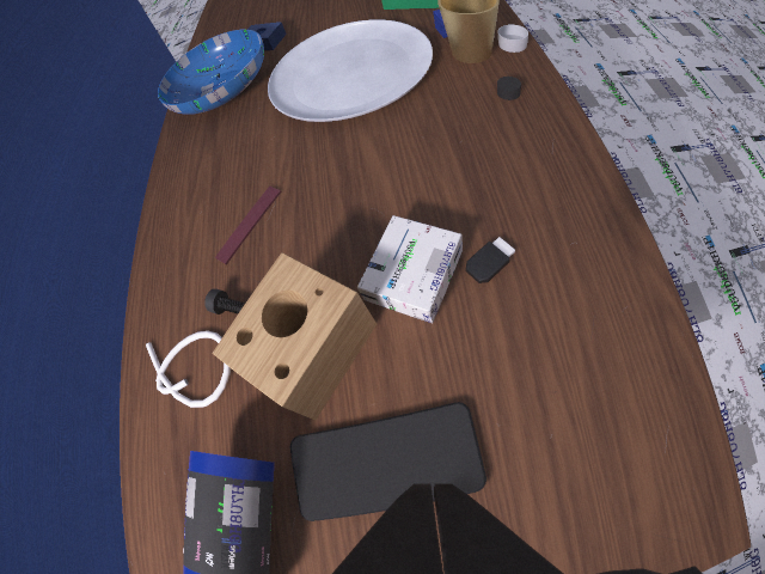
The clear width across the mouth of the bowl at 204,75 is 6.4in.
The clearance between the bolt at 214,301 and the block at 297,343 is 1.4in.
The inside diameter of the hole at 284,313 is 1.4in.
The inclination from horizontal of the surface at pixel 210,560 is 12 degrees.
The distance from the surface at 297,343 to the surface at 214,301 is 5.1in.
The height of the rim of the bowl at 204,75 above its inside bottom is 1.9in.
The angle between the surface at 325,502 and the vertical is 90 degrees.
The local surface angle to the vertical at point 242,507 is 42 degrees.
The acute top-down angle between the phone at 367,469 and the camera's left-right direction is 10 degrees.
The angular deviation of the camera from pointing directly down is 28 degrees.
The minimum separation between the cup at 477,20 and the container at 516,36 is 0.4in.
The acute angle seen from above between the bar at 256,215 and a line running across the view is 58 degrees.
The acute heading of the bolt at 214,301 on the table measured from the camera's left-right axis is 18 degrees.
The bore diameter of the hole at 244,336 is 0.6in.
